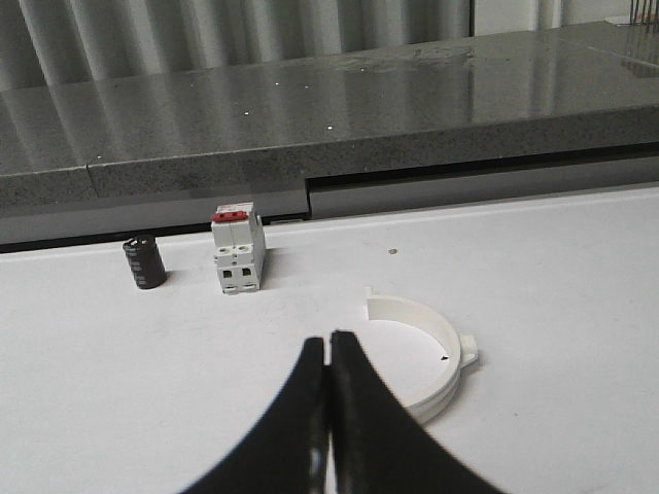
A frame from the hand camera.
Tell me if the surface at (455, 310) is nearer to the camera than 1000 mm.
Yep.

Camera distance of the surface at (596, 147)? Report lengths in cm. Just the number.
55.4

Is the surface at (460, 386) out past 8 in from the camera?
Yep.

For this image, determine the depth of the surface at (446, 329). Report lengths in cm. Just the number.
37.4

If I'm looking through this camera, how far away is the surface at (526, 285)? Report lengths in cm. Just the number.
43.8

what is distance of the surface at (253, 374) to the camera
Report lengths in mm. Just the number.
378

